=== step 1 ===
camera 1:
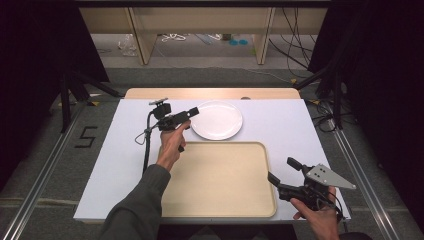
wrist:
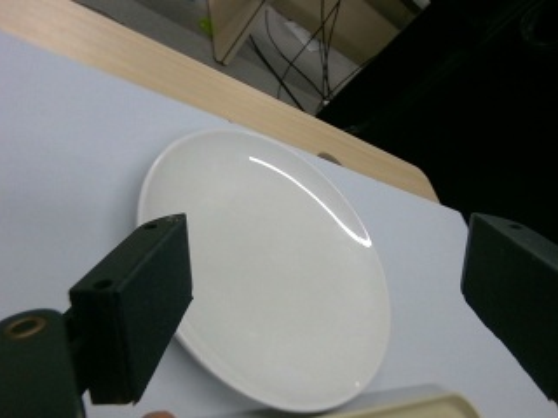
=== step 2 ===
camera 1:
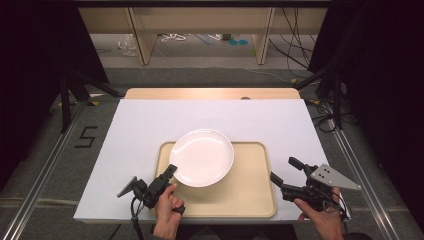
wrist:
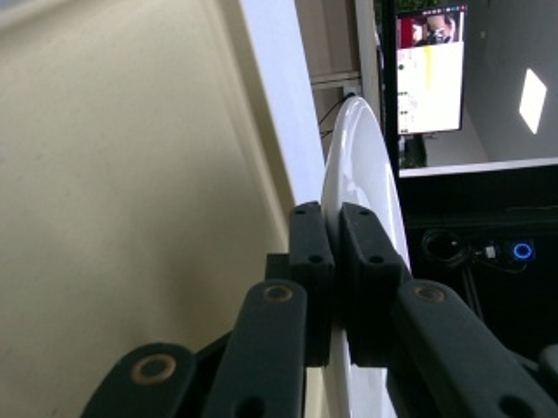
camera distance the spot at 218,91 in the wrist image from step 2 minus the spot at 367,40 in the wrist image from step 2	-1.209 m.
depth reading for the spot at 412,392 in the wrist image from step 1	0.279 m.
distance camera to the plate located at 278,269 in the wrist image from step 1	0.263 m.
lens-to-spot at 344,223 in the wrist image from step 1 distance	0.329 m.
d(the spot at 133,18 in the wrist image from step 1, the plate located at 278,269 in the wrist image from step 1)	1.348 m.
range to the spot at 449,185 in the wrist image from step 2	1.362 m.
